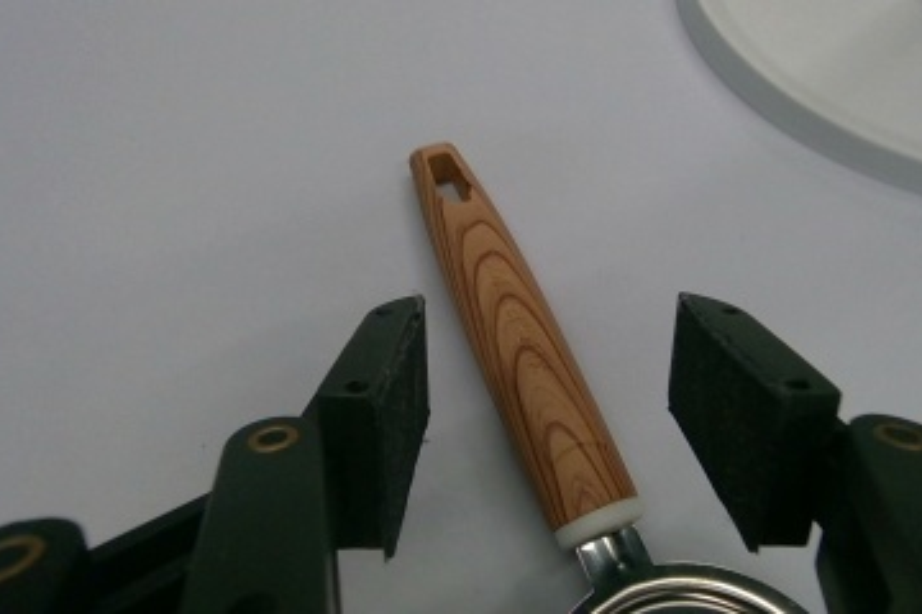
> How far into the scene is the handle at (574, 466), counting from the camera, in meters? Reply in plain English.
Relative to the camera, the handle at (574, 466) sits at a depth of 0.115 m.
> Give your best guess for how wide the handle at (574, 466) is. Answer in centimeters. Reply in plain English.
The handle at (574, 466) has a width of 2.0 cm.
